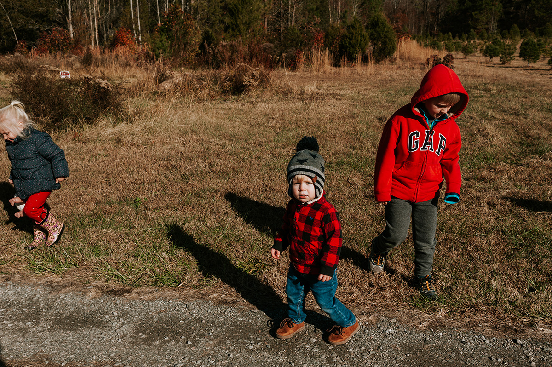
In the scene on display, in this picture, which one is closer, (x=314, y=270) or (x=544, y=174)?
(x=314, y=270)

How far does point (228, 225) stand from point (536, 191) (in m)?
3.86

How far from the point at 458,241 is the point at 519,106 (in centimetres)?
741

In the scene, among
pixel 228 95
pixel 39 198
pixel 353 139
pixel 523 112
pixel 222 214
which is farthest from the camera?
pixel 228 95

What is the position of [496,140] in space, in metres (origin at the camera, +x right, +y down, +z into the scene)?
(3.85, -0.74, 6.76)

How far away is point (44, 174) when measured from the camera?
12.0 ft

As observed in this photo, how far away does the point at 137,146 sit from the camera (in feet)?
22.9

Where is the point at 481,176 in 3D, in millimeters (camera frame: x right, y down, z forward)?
(2858, -93, 5391)

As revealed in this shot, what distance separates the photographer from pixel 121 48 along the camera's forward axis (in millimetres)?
19375

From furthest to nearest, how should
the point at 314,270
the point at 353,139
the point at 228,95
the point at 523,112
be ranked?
the point at 228,95 > the point at 523,112 > the point at 353,139 > the point at 314,270

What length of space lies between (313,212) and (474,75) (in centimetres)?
1556

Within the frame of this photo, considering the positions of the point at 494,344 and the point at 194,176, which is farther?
the point at 194,176

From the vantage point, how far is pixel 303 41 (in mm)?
17609

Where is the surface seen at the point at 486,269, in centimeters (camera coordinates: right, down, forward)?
(181, 74, 332)

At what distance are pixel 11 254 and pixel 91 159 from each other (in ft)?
9.27

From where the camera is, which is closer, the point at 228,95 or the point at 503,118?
the point at 503,118

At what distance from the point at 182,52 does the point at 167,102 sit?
6.50m

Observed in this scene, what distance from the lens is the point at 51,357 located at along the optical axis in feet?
8.16

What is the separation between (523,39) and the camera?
87.5ft

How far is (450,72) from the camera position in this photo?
2631mm

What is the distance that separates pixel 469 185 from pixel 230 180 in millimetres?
3252

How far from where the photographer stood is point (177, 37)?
613 inches

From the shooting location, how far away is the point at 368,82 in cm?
1397
